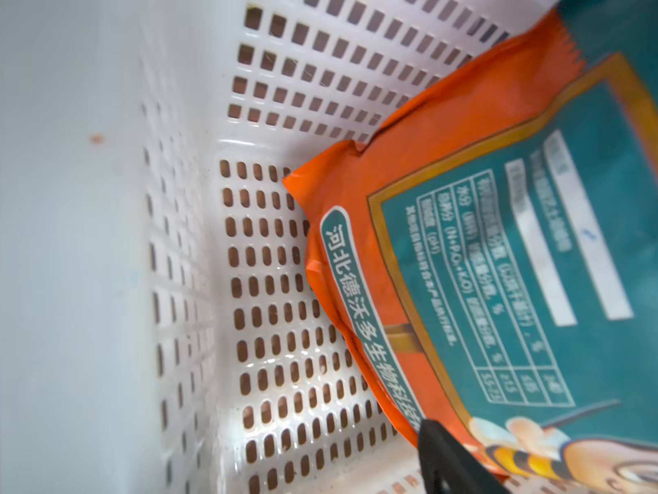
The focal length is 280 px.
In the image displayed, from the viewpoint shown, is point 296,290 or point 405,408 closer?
point 405,408

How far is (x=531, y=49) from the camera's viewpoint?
111 millimetres

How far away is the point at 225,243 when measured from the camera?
160 millimetres

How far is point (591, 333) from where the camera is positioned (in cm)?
9.1

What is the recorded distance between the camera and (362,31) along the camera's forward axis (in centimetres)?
13.5

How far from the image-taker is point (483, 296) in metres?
0.109

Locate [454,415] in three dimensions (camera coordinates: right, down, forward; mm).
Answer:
(59, 75, 132)

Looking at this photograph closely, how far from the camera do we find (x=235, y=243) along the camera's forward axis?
164 mm

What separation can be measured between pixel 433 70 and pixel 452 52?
1.1 cm

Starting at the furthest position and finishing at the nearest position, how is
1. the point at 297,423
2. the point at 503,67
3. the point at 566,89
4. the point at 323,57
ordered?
1. the point at 297,423
2. the point at 323,57
3. the point at 503,67
4. the point at 566,89

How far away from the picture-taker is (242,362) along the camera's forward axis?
0.517 feet

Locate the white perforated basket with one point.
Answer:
(63, 257)

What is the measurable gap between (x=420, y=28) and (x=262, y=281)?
0.489 feet

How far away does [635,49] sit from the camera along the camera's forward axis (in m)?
0.083

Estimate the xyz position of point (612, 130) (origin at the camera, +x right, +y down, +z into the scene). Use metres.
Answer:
(0.075, -0.029, 0.082)

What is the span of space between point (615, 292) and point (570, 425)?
52mm

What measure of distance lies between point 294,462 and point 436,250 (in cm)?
14.5

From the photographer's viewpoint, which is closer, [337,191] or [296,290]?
[337,191]
